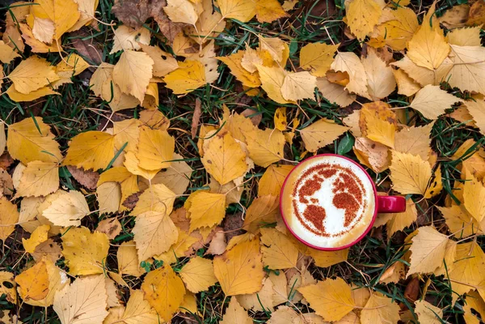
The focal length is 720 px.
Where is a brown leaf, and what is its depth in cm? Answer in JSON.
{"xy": [196, 117], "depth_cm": 73.2}
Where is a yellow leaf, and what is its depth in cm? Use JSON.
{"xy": [240, 269], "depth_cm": 70.7}
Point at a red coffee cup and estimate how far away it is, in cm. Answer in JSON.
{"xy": [331, 202], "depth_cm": 66.9}
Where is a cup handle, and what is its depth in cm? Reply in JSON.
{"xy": [391, 204], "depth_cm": 66.6}
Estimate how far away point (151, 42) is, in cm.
73.4
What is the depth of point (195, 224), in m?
0.71
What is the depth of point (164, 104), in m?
0.74
